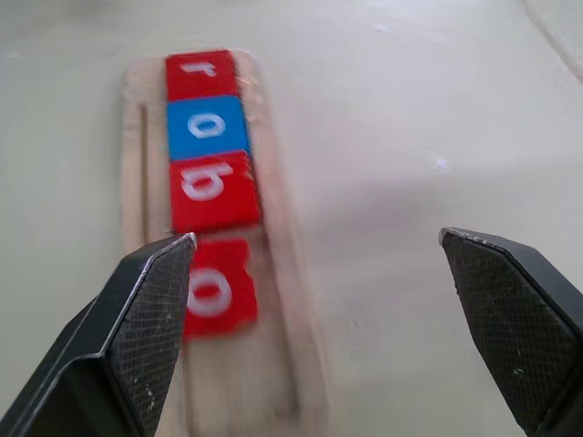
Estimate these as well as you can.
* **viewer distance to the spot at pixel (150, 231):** 0.126 metres
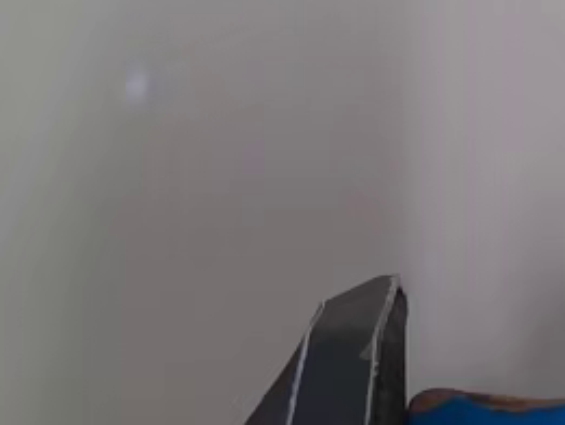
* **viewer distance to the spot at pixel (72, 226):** 0.128 metres
